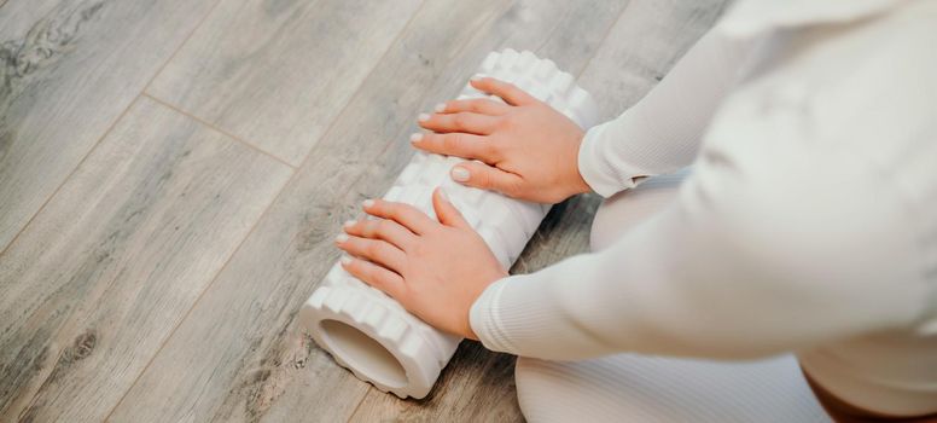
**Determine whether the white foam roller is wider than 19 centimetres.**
No

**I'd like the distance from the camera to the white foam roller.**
94.0 centimetres

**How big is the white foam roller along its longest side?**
31.0 centimetres

